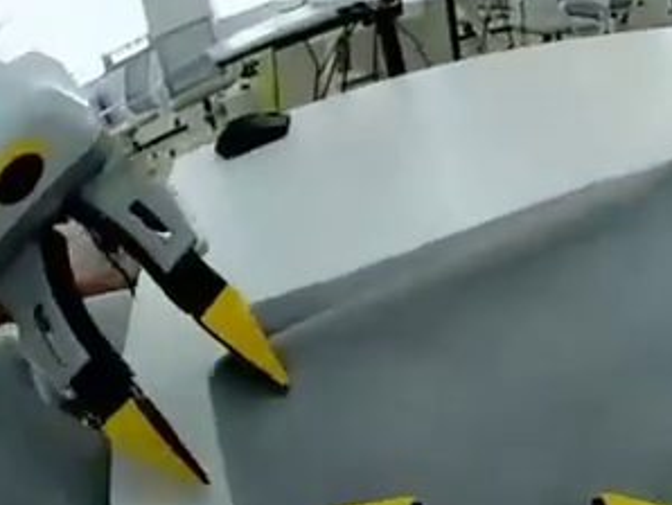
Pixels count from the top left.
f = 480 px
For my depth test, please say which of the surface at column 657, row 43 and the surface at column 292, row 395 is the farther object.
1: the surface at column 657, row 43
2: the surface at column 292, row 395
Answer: 1
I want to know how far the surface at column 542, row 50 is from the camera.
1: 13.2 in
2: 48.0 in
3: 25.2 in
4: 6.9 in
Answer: 3
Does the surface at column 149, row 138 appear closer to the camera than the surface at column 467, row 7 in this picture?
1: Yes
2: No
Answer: 2
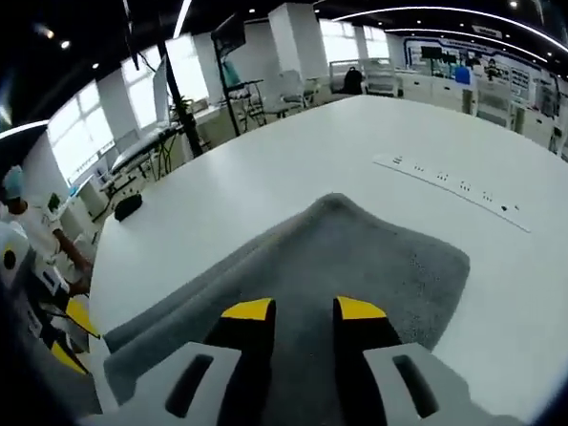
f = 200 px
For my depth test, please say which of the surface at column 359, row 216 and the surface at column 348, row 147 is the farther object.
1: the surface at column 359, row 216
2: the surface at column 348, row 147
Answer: 2
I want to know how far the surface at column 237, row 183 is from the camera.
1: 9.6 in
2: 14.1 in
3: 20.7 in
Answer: 2
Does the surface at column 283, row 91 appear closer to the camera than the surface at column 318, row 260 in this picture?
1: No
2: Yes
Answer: 1
